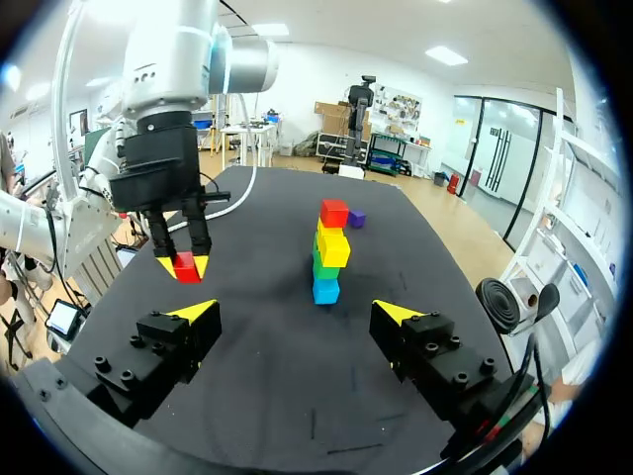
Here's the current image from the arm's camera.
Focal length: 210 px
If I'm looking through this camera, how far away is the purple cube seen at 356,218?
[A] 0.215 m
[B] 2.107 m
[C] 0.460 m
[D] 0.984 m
[C] 0.460 m

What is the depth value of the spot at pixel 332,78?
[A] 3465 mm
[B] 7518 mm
[A] 3465 mm

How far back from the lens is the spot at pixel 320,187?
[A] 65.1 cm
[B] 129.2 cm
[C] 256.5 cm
[A] 65.1 cm

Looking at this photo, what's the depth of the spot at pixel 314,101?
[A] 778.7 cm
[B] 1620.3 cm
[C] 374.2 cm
[C] 374.2 cm

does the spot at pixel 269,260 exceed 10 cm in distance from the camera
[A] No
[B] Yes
[B] Yes

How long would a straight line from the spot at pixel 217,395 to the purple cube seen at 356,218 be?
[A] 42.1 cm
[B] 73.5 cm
[A] 42.1 cm

